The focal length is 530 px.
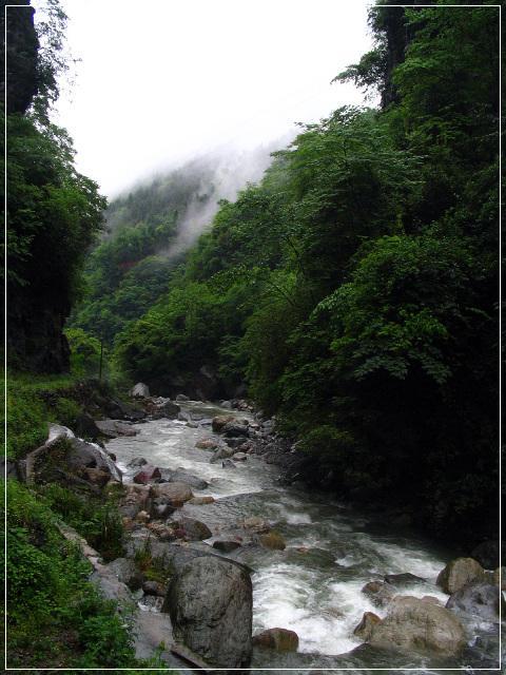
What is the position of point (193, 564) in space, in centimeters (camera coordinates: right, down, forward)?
(-77, 294, 682)

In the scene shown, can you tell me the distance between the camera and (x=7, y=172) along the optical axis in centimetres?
1805

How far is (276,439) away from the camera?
2000 centimetres

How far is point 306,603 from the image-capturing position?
25.2 ft

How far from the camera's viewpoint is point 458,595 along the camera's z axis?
7730 mm

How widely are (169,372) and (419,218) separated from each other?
3291 cm

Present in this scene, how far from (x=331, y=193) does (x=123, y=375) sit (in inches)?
1318

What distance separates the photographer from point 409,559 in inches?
373

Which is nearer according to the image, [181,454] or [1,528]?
[1,528]

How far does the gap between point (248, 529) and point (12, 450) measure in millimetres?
4793

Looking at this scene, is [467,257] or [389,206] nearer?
[467,257]

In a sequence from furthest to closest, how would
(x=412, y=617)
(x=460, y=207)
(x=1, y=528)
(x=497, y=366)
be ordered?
(x=460, y=207) → (x=497, y=366) → (x=412, y=617) → (x=1, y=528)

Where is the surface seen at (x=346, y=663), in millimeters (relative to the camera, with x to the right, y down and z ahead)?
(1120, 3918, 6332)

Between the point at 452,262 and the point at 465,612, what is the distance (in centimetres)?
619

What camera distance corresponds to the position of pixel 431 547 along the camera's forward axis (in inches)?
396

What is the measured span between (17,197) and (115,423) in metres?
9.76

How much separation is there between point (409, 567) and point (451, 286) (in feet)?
17.2

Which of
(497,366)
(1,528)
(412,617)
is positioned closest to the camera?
(1,528)

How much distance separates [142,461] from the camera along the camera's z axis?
1570cm

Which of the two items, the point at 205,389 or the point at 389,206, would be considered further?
the point at 205,389

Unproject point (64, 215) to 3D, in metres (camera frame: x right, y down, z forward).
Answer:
(-7.41, -4.79, 20.77)

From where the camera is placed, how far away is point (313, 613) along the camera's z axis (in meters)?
7.44

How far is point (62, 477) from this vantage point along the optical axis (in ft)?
34.4
